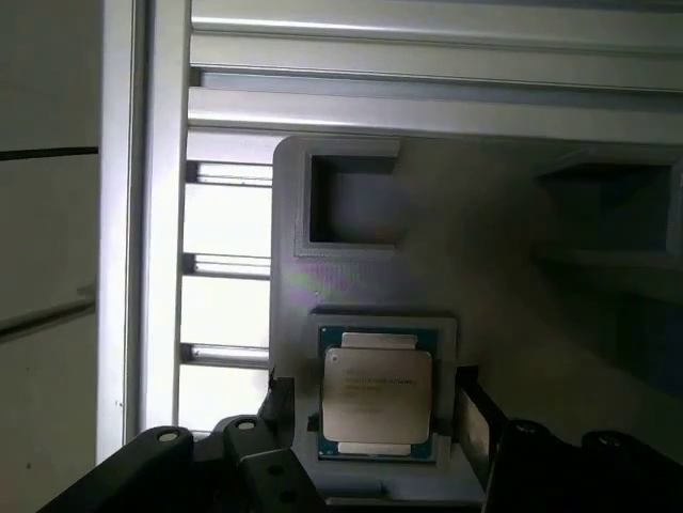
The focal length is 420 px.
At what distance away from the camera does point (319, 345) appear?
0.546 ft

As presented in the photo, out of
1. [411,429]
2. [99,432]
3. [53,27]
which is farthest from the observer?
[53,27]

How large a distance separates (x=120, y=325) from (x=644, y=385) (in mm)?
226

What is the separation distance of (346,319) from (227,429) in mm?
69

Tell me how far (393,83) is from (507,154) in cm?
5.5

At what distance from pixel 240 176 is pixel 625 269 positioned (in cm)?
16.5

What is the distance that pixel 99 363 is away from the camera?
7.30 inches

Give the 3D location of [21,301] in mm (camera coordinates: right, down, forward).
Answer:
(-783, 98, 1019)

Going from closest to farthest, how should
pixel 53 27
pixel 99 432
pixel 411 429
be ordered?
pixel 411 429 → pixel 99 432 → pixel 53 27

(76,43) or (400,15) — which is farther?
(76,43)

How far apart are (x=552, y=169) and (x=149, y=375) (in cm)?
18.8

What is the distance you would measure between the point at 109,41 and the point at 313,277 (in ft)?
0.43

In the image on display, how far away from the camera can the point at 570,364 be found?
17.6cm

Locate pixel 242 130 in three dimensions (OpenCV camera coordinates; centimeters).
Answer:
(-4.2, -5.5, 17.8)

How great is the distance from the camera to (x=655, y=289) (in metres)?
0.17

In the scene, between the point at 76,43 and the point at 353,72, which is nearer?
the point at 353,72

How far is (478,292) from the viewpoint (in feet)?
0.57

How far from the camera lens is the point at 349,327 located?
0.542 feet

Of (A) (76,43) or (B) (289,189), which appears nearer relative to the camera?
(B) (289,189)

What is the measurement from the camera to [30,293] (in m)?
1.02

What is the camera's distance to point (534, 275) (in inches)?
6.82

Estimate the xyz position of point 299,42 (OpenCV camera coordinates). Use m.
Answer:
(-0.018, -0.091, 0.175)

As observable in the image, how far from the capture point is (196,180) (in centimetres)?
18.1
